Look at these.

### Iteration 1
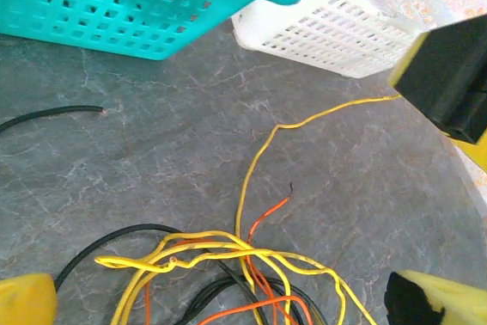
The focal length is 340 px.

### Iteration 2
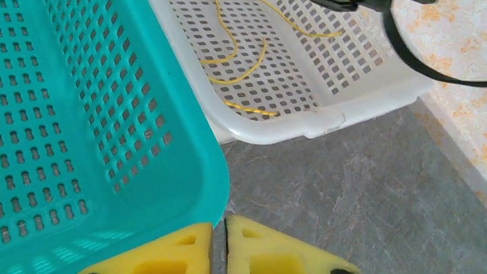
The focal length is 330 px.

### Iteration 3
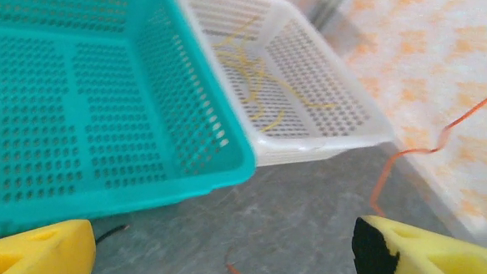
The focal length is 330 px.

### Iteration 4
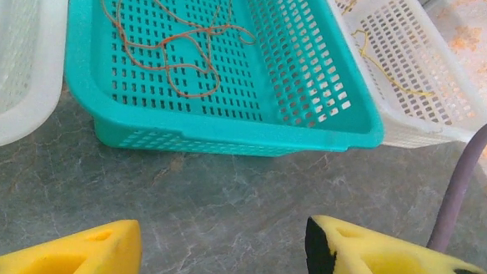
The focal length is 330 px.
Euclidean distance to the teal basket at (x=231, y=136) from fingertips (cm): 10.9
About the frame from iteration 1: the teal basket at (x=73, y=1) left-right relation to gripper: left
